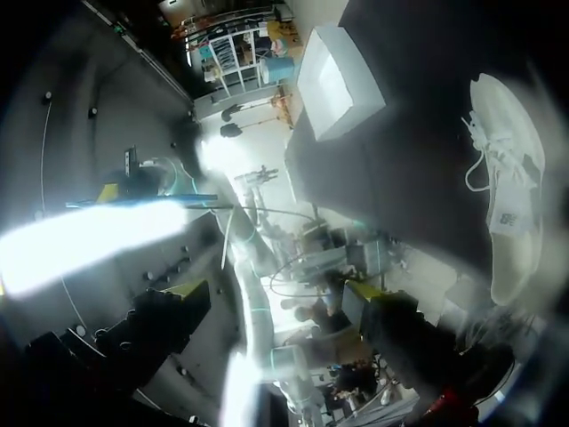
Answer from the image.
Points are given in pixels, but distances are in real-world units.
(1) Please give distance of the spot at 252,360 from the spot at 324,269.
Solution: About 1.83 metres
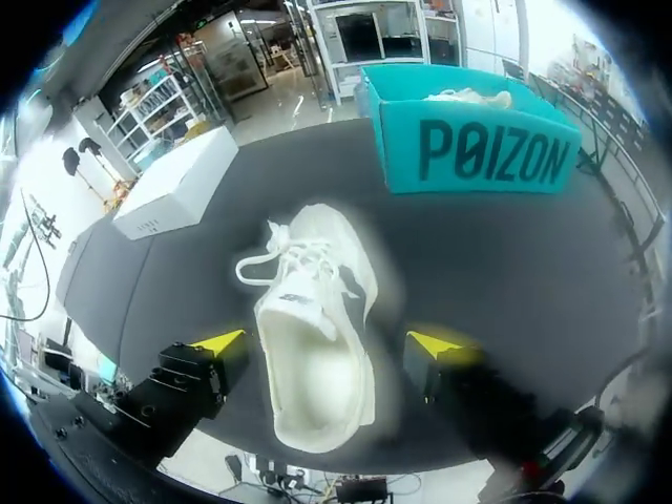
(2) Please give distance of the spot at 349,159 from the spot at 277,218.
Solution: About 0.19 metres
